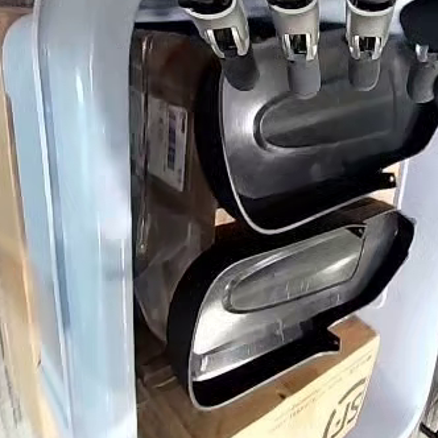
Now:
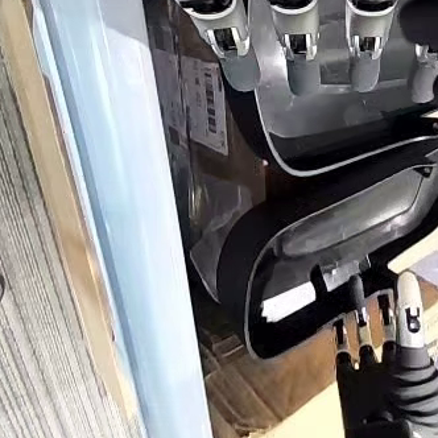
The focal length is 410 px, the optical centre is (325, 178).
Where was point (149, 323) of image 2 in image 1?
[93, 356]
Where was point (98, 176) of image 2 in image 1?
[66, 223]
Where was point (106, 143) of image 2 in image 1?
[78, 196]
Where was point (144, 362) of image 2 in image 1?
[83, 391]
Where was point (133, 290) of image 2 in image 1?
[83, 325]
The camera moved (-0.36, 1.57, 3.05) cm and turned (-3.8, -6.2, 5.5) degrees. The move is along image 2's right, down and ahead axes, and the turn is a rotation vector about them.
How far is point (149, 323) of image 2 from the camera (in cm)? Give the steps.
In image 1: (93, 356)
Lens distortion: small
Without the rotation = (93, 356) rotated by (3.8, 6.2, -5.5) degrees = (169, 334)
Parallax in x = 169 − 149 = 20 px
Pixels from centre = 169 − 325 = -156 px
Depth = (focal length × move right − pixels from centre × move ahead) ÷ parallax = (410 × (-0.36) − (-156) × 3.05) ÷ 20 = (-147.6 − (-475.8)) ÷ 20 = 328.2 ÷ 20 = 16.4 cm
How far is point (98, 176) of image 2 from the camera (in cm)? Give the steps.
In image 1: (66, 223)
Lens distortion: small
Without the rotation = (66, 223) rotated by (3.8, 6.2, -5.5) degrees = (129, 215)
Parallax in y = 215 − 176 = 39 px
Pixels from centre = 215 − 178 = 37 px
Depth = (focal length × move down − pixels from centre × move ahead) ÷ parallax = (410 × 1.57 − 37 × 3.05) ÷ 39 = (643.7 − 112.85) ÷ 39 = 530.85 ÷ 39 = 13.6 cm
